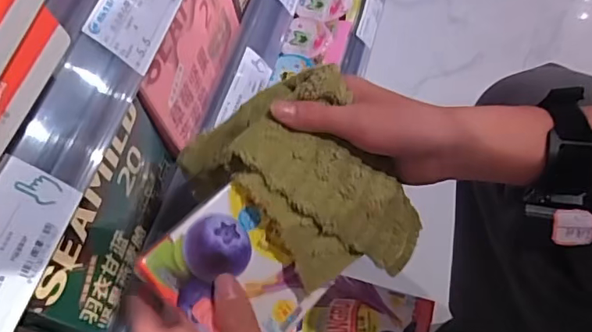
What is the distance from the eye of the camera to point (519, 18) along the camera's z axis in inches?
40.80

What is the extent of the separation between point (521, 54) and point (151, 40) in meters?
0.92

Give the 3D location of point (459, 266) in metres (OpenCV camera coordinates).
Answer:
(0.212, 0.131, 0.662)

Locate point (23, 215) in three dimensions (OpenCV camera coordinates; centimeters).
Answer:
(-12.0, 2.2, 22.8)

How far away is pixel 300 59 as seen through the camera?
0.67m

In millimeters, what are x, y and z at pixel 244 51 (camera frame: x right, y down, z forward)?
(-50, -111, 500)

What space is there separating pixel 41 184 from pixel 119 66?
0.07 metres

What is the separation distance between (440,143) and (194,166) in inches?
6.47

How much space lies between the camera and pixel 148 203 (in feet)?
1.31

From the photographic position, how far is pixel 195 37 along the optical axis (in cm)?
41.2

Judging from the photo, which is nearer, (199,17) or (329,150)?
(329,150)

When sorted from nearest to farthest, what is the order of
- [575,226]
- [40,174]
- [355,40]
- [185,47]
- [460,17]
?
[40,174]
[575,226]
[185,47]
[355,40]
[460,17]

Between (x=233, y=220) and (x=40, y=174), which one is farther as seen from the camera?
(x=233, y=220)

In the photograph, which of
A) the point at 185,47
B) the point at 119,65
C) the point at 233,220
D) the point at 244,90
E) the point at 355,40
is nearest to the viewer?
the point at 119,65

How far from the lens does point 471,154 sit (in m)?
0.34

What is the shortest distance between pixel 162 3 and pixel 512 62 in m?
0.88

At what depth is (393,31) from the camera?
1028mm

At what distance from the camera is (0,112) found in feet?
0.65

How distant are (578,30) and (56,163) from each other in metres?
1.07

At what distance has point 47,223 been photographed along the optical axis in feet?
0.77

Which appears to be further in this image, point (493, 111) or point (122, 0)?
point (493, 111)

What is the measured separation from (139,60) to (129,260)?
0.561 ft

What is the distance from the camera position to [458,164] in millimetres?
346
